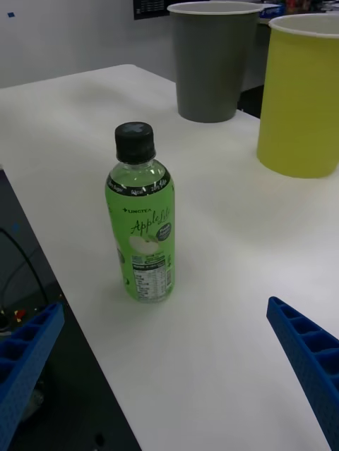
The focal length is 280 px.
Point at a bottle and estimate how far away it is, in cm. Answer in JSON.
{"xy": [142, 232], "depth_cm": 24.7}
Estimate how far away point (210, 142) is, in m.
0.626
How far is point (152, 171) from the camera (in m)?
0.229
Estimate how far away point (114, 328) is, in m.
0.308
